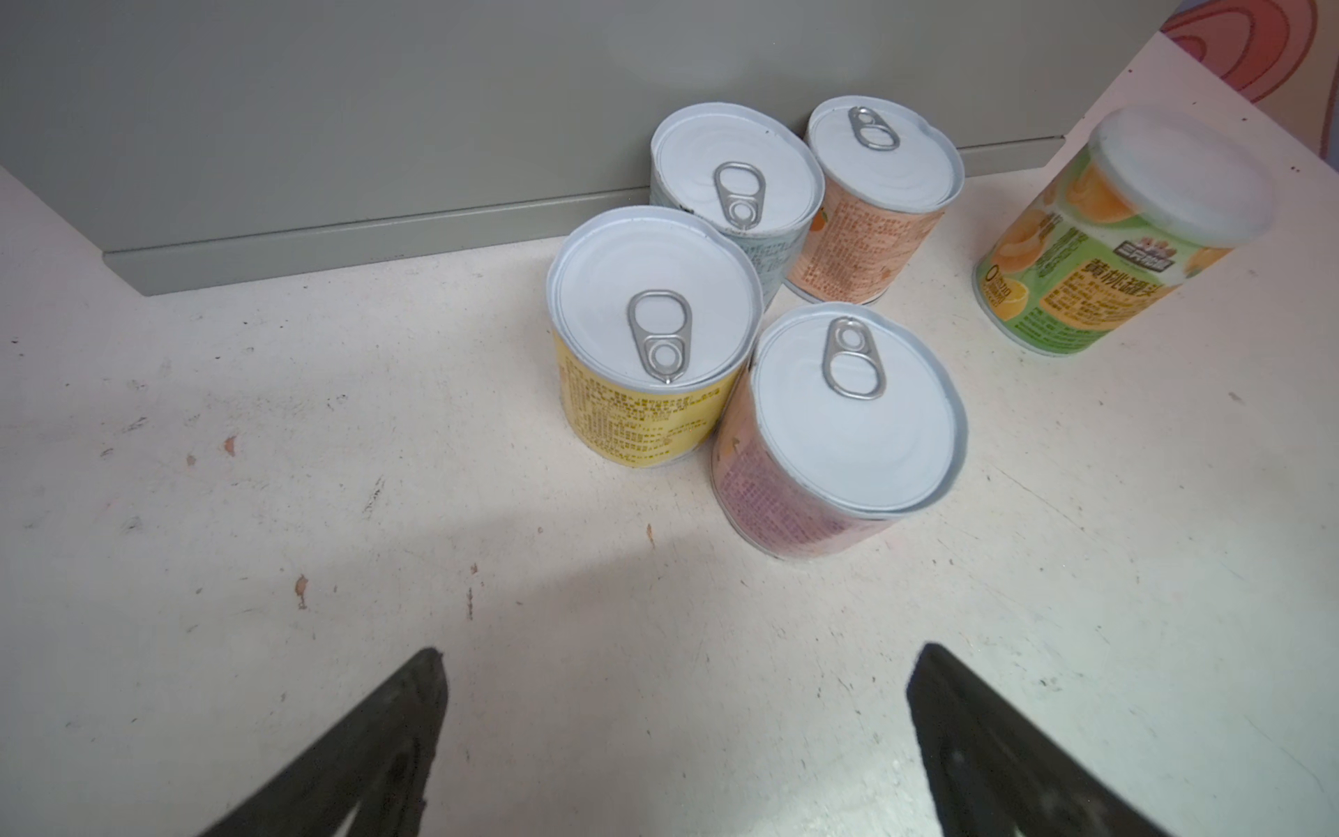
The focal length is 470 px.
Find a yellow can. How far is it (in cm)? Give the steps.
Location: (653, 289)
Edge pixels: (556, 348), (759, 319)
Apparent size = √((759 − 556)² + (348 − 319)²) = 205 px
Real size ≈ 7.0 cm
Depth = focal length × real size ÷ apparent size = 470 × 7.0 ÷ 205 = 16.0 cm
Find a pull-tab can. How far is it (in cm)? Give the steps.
Location: (839, 451)
Edge pixels: (773, 324), (881, 530)
Apparent size = √((881 − 773)² + (530 − 324)²) = 233 px
Real size ≈ 7.2 cm
Depth = focal length × real size ÷ apparent size = 470 × 7.2 ÷ 233 = 14.5 cm
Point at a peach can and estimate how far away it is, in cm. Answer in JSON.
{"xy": [890, 164], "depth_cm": 21.4}
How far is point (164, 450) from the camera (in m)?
0.175
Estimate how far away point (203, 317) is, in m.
0.200
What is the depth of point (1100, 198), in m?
0.205
